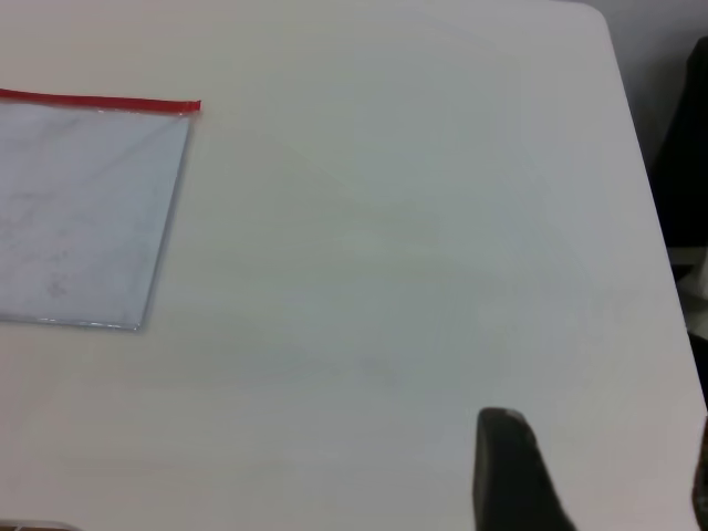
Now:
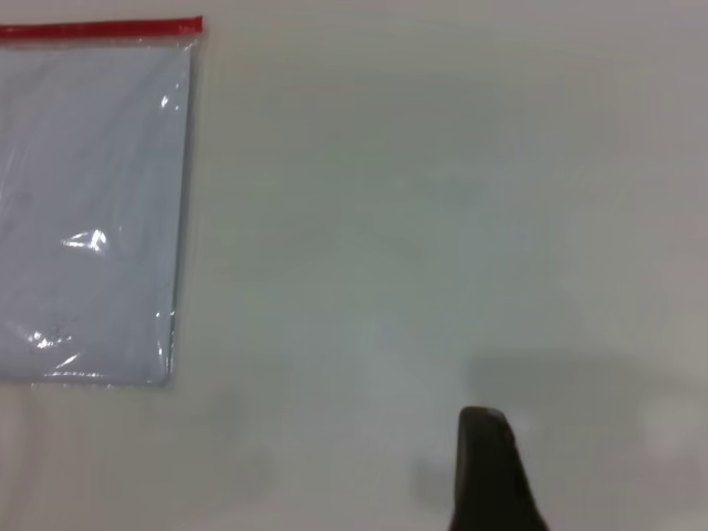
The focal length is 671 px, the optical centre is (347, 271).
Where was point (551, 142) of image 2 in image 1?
[443, 192]
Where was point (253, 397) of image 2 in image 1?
[215, 340]
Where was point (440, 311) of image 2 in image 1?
[364, 289]
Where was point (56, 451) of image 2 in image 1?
[41, 374]
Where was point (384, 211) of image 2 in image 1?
[326, 224]
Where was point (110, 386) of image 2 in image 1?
[96, 328]
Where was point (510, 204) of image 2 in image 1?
[416, 226]
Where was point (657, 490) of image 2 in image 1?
[522, 415]
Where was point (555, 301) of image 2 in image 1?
[447, 287]
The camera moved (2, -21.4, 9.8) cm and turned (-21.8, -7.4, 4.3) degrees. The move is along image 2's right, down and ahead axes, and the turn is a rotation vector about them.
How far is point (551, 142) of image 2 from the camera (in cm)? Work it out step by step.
Match in image 1: (443, 192)
Lens distortion: small
Without the rotation = (443, 192) rotated by (21.8, 7.4, -4.3) degrees = (536, -113)
Shift in y = -113 − 142 = -255 px
Pixels from centre = -113 − 271 = -384 px
Depth = (focal length × move down − pixels from centre × move ahead) ÷ shift = (671 × (-21.4) − (-384) × 9.8) ÷ (-255) = (-14359.4 − (-3763.2)) ÷ (-255) = -10596.2 ÷ (-255) = 41.6 cm
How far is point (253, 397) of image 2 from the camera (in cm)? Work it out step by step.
Match in image 1: (215, 340)
Lens distortion: small
Without the rotation = (215, 340) rotated by (21.8, 7.4, -4.3) degrees = (297, 87)
Shift in y = 87 − 397 = -310 px
Pixels from centre = 87 − 271 = -184 px
Depth = (focal length × move down − pixels from centre × move ahead) ÷ shift = (671 × (-21.4) − (-184) × 9.8) ÷ (-310) = (-14359.4 − (-1803.2)) ÷ (-310) = -12556.2 ÷ (-310) = 40.5 cm
